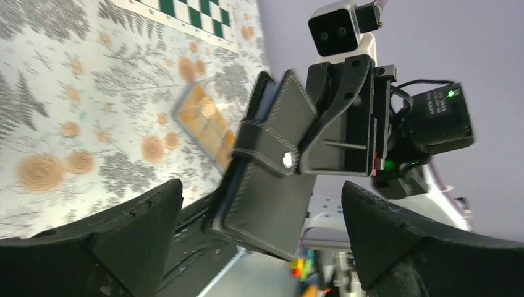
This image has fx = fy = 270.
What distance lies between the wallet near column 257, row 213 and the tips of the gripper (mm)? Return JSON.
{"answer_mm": 16}

